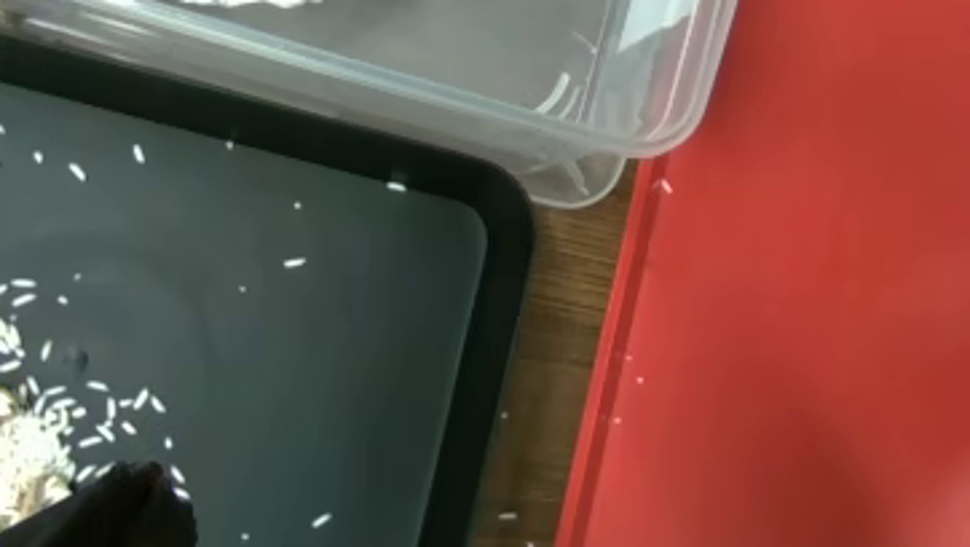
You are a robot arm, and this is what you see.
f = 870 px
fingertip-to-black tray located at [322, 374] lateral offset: left 9.9 cm
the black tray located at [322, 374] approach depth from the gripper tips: 17.4 cm
